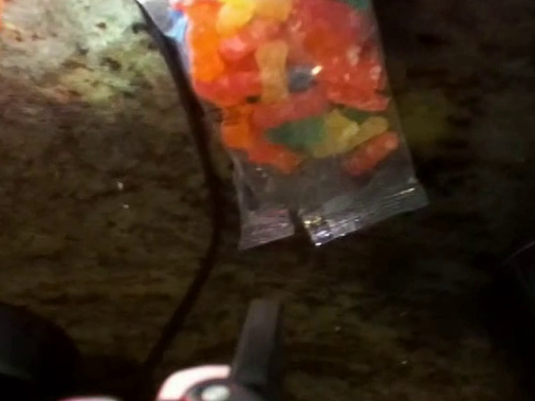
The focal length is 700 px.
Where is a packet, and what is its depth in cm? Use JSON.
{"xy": [260, 10], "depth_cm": 26.4}
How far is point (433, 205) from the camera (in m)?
0.362
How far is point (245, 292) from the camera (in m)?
0.397
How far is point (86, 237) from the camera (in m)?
0.364
